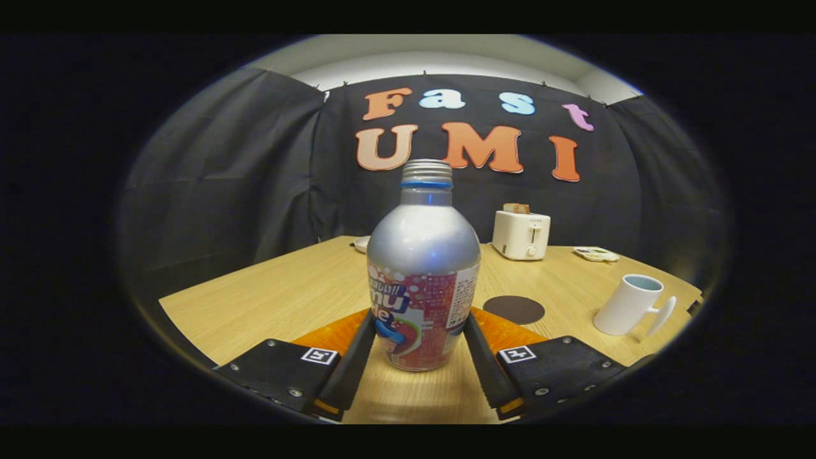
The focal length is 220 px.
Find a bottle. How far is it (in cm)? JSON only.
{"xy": [422, 280], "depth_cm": 9.7}
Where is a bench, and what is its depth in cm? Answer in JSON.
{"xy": [268, 299], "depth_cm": 24.0}
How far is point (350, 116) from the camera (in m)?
0.791
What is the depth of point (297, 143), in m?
0.756
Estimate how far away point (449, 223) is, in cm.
10.3
